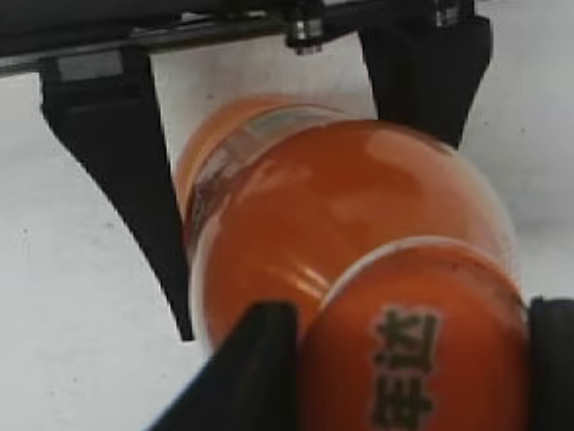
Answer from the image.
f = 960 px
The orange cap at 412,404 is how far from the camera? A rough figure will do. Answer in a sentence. The distance between the lens and the orange cap at 412,404 is 11 cm.
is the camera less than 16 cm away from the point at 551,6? no
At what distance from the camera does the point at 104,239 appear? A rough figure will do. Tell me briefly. The camera depth at the point at 104,239 is 35 cm.
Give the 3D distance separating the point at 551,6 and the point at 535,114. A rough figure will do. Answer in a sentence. The direct distance between the point at 551,6 and the point at 535,114 works out to 4 cm.
